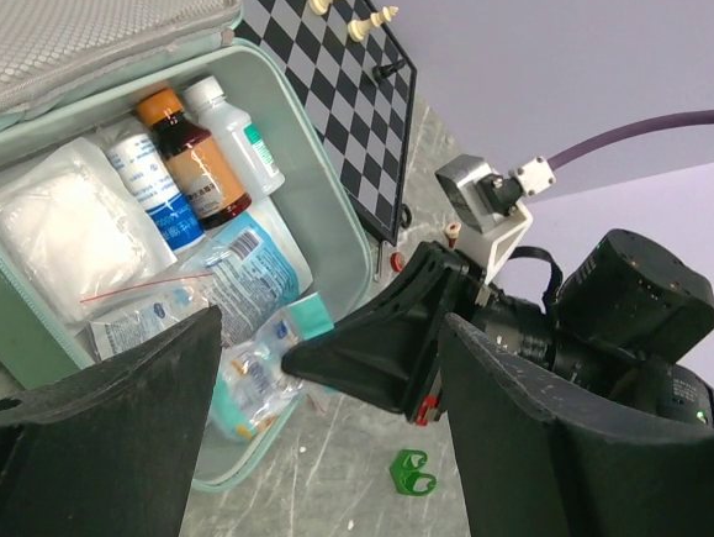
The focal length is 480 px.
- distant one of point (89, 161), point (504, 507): point (89, 161)
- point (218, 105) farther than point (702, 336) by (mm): 102
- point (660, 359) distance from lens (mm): 279
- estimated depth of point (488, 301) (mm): 274
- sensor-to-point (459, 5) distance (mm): 648
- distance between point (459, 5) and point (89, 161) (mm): 546
